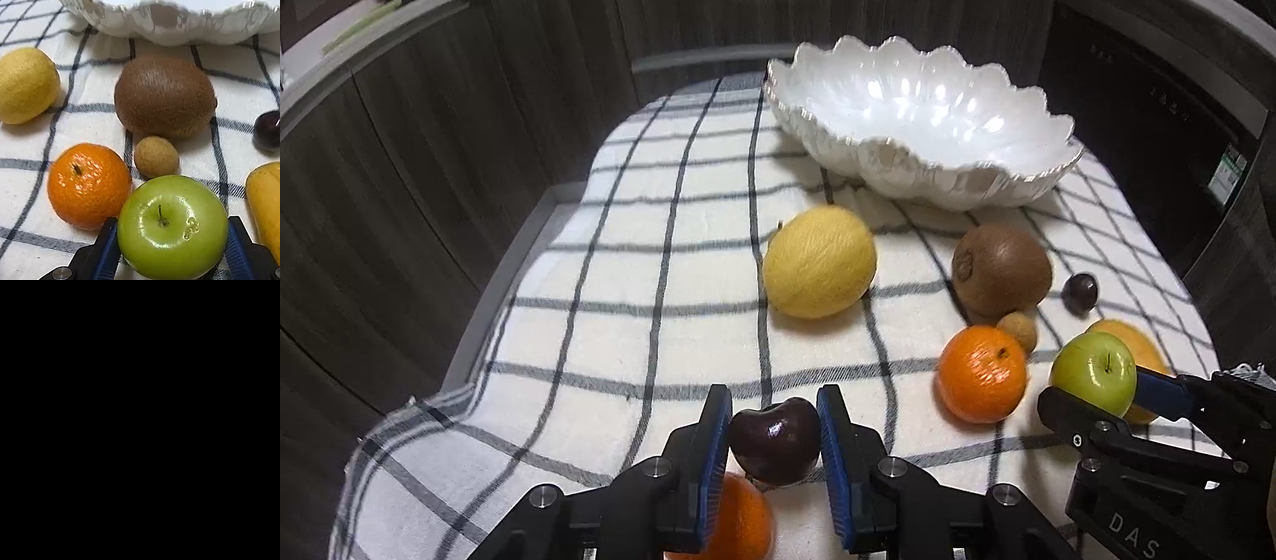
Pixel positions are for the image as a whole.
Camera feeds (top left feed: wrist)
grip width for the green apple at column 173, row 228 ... 4.6 cm
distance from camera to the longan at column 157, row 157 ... 14.7 cm
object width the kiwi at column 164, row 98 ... 6.0 cm
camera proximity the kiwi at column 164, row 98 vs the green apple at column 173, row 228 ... the green apple
